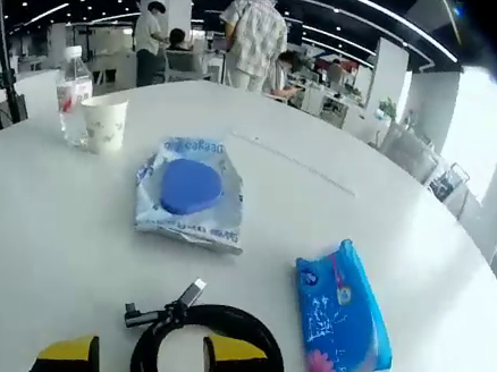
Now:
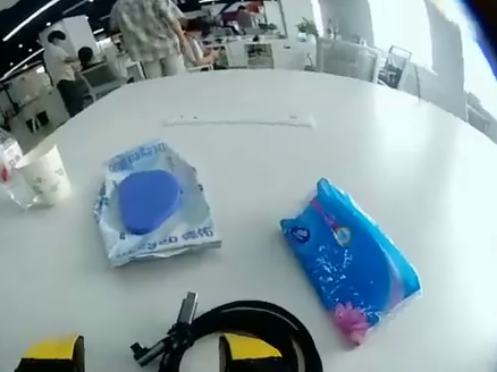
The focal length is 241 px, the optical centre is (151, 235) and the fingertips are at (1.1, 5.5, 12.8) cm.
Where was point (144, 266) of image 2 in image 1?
[164, 241]
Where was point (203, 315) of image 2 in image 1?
[202, 306]
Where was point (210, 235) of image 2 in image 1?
[234, 241]
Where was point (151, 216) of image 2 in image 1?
[188, 201]
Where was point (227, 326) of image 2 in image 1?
[218, 325]
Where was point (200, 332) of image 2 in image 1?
[191, 320]
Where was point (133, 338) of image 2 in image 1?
[130, 298]
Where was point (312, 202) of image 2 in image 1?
[330, 255]
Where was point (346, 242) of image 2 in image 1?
[345, 301]
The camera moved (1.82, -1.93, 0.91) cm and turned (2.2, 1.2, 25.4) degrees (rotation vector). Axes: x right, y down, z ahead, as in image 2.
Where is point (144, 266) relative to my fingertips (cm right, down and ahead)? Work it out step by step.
In image 1: (164, 241)
Lens distortion: small
With the camera's turn undone = (164, 241) rotated by (-2.2, -1.2, -25.4) degrees = (162, 245)
Shift in y = 245 - 266 = -21 px
Pixels from centre = 245 - 235 = 10 px
Depth = (focal length * move down - pixels from centre * move ahead) / shift = (241 * (-1.93) - 10 * 0.91) / (-21) = (-465.13 - 9.1) / (-21) = -474.23 / (-21) = 22.6 cm
Right of the camera = (x - centre x) * depth / focal length = (144 - 151) * 22.6 / 241 = -0.7 cm
Down from the camera = (y - centre y) * depth / focal length = (266 - 235) * 22.6 / 241 = 2.9 cm
Offset = (right, down, depth) - fingertips = (-0.7, 2.9, 22.6) - (1.1, 5.5, 12.8) = (-1.8, -2.6, 9.8) cm
Between the fingers? no
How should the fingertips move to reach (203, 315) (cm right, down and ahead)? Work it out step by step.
In image 1: (202, 306)
Lens distortion: too large to triangulate
Estimated depth ~ 16.8 cm
Right of the camera ~ 3.9 cm
Down from the camera ~ 6.0 cm
Offset = (right, down, depth) - fingertips = (3.9, 6.0, 16.8) - (1.1, 5.5, 12.8) = (2.8, 0.5, 4.0) cm
Between the fingers? no
